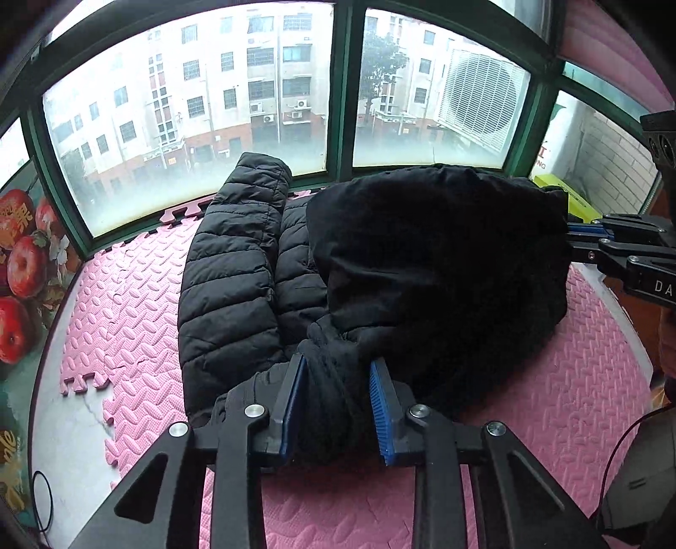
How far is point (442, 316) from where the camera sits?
13.7cm

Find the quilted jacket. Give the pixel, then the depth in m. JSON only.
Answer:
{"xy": [237, 274], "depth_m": 0.233}

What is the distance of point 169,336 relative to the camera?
252 millimetres

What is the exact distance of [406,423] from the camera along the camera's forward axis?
7.0 centimetres

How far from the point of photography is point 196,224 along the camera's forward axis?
1.230ft

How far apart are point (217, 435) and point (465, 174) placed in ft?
0.544

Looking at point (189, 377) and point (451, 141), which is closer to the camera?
point (189, 377)

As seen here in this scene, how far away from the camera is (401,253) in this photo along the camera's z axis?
0.141 m

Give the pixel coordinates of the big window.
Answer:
(190, 105)

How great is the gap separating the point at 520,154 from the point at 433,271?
952 millimetres

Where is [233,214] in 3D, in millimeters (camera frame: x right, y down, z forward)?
(-118, -91, 279)

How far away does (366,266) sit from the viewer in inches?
5.58

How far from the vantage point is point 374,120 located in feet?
1.678

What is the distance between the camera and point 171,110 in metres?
0.302

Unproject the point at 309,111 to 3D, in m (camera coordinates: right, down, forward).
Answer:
(-0.053, -0.356, 0.425)

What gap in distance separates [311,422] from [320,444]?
1.3 cm

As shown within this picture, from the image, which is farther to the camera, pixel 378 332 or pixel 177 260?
pixel 177 260

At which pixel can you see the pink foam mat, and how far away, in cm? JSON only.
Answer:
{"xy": [135, 321], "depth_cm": 25.8}

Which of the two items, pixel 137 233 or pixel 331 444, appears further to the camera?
pixel 137 233

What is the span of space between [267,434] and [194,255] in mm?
231
